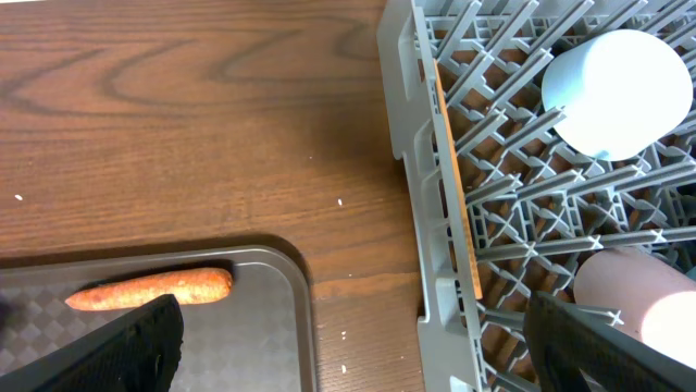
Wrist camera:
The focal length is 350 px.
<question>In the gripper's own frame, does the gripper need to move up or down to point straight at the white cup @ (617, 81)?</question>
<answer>up</answer>
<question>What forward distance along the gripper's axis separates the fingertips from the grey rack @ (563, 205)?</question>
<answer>approx. 24 centimetres</answer>
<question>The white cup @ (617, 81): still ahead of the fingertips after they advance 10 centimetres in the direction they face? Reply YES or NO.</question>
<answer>YES</answer>
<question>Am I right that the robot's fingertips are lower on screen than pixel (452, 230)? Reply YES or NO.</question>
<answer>YES</answer>
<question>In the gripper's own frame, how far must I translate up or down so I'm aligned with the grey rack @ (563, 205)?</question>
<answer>8 centimetres down</answer>
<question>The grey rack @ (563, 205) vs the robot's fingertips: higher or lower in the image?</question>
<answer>higher</answer>
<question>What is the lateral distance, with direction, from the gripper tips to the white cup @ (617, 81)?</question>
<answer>22 centimetres to the right</answer>
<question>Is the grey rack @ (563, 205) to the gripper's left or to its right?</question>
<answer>right</answer>
